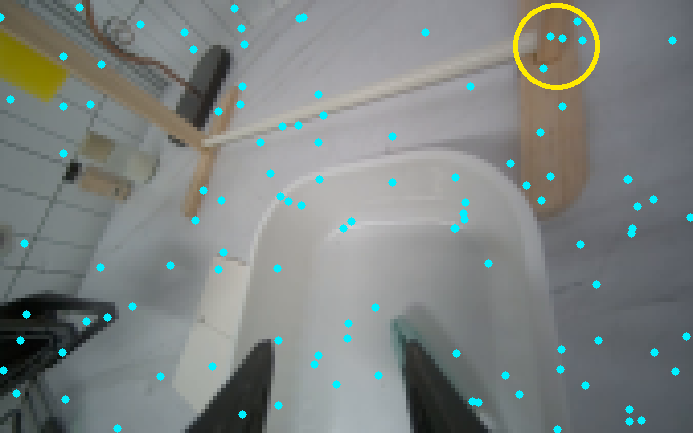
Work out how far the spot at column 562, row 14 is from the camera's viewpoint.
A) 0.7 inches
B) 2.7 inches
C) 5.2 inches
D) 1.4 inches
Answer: C)
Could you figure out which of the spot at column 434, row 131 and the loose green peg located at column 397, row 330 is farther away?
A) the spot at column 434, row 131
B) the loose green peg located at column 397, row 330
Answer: A)
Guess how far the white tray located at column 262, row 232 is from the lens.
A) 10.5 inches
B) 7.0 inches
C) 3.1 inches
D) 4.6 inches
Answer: B)
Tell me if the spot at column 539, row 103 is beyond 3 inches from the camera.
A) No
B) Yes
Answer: B)
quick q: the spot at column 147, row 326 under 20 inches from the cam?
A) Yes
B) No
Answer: A)
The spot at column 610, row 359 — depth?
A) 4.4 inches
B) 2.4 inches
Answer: A)
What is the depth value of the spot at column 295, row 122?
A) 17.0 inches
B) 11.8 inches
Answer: B)
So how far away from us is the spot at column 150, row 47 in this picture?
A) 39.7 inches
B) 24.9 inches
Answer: B)
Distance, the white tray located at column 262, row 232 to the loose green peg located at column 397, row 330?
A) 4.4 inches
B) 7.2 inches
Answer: A)
